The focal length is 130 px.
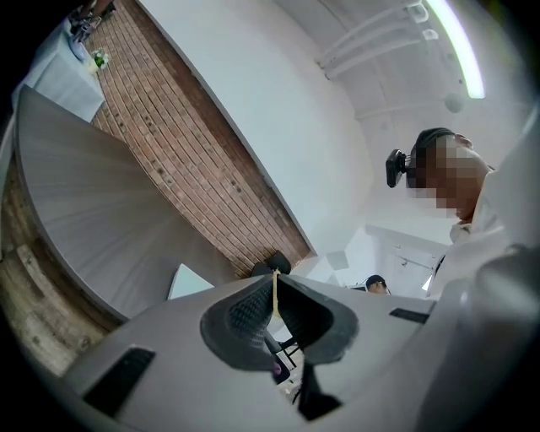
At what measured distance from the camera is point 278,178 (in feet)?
3.102

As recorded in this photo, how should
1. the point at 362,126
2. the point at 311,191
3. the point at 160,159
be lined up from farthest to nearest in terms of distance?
the point at 362,126 → the point at 311,191 → the point at 160,159

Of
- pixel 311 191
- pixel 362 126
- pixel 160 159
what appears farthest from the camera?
pixel 362 126

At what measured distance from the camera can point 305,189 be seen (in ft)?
3.552

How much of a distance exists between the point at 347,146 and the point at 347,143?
0.109 ft

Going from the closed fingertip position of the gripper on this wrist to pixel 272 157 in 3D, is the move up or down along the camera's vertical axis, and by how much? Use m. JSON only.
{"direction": "up", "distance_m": 0.479}

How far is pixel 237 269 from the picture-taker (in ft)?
3.512

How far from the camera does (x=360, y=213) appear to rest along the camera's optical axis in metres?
1.608

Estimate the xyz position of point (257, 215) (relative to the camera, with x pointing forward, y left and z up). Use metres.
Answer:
(1.078, 0.123, -0.004)

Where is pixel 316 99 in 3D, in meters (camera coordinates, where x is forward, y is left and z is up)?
(0.983, -0.448, 1.160)

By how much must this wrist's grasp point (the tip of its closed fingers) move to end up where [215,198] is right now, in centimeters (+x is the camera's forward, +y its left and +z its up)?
(77.5, 42.3, 17.4)

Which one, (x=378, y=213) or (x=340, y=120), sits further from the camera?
(x=378, y=213)

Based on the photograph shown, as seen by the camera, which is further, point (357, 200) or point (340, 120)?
point (357, 200)

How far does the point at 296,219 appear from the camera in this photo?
3.648 ft

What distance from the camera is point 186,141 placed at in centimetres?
70.9

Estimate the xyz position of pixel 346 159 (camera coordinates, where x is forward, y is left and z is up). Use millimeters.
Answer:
(1316, -877, 655)

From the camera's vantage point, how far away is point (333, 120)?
3.702 ft

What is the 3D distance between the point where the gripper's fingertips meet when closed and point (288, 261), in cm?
124.8

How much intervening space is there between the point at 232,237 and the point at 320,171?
3.244ft

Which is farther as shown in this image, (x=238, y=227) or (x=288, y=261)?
(x=288, y=261)

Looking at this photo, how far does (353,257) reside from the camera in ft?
4.735

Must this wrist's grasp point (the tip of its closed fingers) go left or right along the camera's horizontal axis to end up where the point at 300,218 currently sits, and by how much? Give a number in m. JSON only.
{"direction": "right", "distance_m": 0.249}

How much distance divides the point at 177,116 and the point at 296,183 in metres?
1.038

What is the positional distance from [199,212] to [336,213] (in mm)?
1354

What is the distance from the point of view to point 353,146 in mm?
1358

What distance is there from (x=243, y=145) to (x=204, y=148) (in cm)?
28.9

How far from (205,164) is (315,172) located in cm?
91.4
